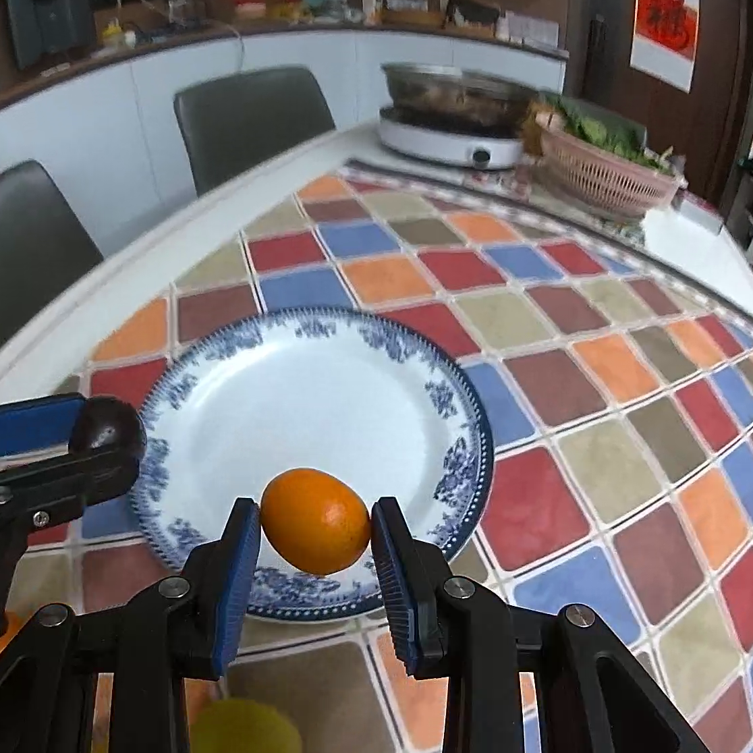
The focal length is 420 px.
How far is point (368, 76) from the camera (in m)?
1.402
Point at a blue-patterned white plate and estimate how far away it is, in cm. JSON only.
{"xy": [348, 394], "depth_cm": 26.8}
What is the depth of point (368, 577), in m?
0.186
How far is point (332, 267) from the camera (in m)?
0.369
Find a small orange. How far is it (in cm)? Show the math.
Position in the image: (314, 519)
Endpoints: (268, 484), (359, 557)
Size in pixels = √((359 - 268)² + (557 - 484)²) = 117 px
Real size ≈ 3.5 cm
Distance = focal length × real size / size in pixels = 420 × 3.5 / 117 = 12.6 cm
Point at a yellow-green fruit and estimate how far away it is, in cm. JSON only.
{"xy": [247, 747], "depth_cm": 11.2}
